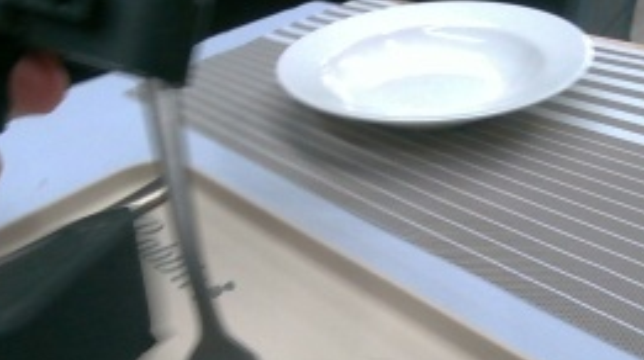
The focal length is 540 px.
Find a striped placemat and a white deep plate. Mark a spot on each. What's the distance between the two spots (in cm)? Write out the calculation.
Striped placemat: pixel (541, 193), depth ≈ 28.9 cm
White deep plate: pixel (447, 62), depth ≈ 41.8 cm
Gap in the image plane ≈ 11.7 cm
Depth gap = 41.8 - 28.9 = 12.9 cm
Total distance = sqrt(gap in the image plane^2 + depth gap^2) = sqrt(11.7^2 + 12.9^2) = 17.4 cm
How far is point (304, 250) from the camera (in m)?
0.260
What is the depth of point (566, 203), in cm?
28.1
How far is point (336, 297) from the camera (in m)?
0.238
